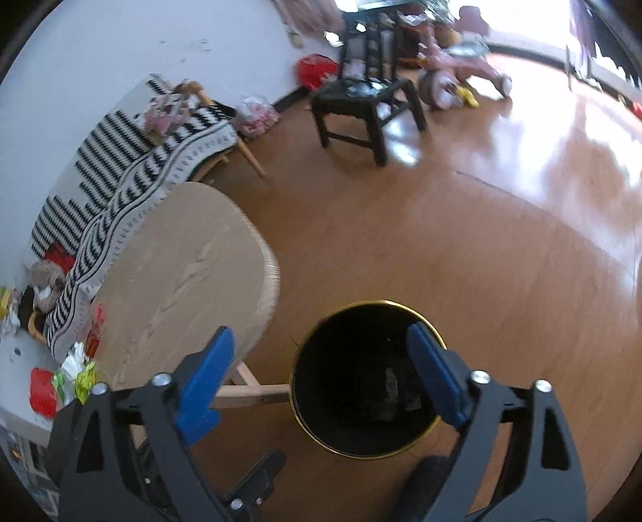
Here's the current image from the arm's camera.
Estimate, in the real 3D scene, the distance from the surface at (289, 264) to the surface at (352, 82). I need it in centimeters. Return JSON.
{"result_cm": 91.4}
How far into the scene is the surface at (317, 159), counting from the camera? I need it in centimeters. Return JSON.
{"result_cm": 114.1}
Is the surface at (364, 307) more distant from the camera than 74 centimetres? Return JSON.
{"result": false}
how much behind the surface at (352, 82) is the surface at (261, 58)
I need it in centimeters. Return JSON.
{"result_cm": 46.6}
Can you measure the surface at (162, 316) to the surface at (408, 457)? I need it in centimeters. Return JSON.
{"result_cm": 57.4}
